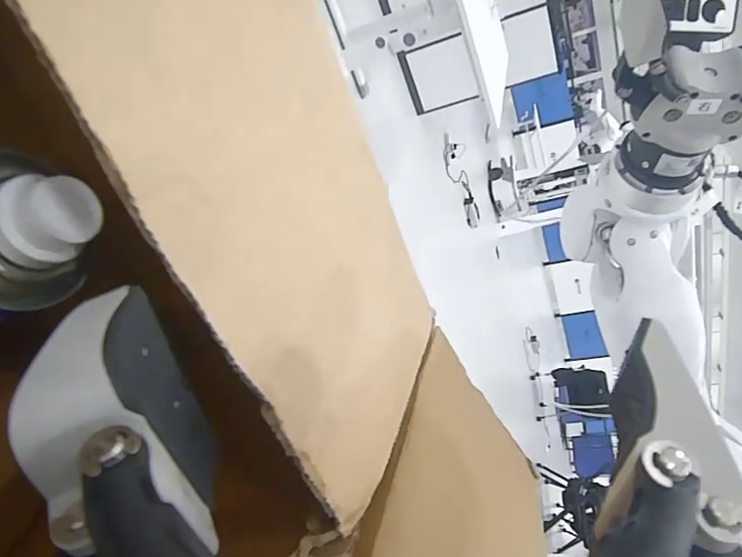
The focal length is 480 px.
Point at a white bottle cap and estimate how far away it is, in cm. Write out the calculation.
Position in the image: (38, 221)
Edge pixels: (41, 176), (41, 267)
Apparent size = 267 − 176 = 91 px
True size ≈ 2.1 cm
Depth = focal length × true size ÷ apparent size = 480 × 2.1 ÷ 91 = 11.1 cm
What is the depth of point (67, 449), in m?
0.081
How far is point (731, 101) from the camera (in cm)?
29.5
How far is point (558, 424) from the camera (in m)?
5.395
